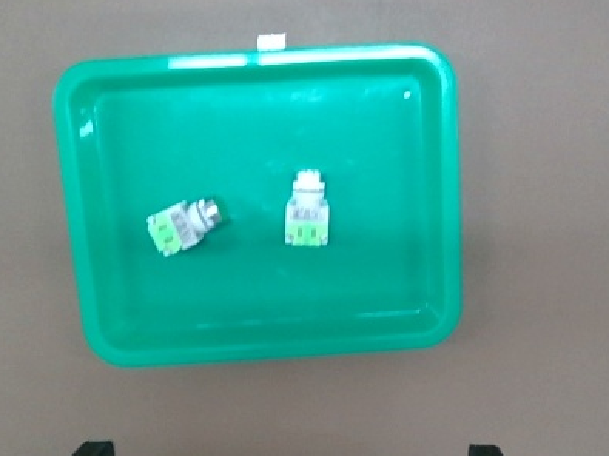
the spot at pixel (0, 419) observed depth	22.7 in
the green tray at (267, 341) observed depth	21.0 in
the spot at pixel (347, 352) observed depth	21.0 in
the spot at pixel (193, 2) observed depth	20.1 in
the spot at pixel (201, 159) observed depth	21.0 in
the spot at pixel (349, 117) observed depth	20.7 in
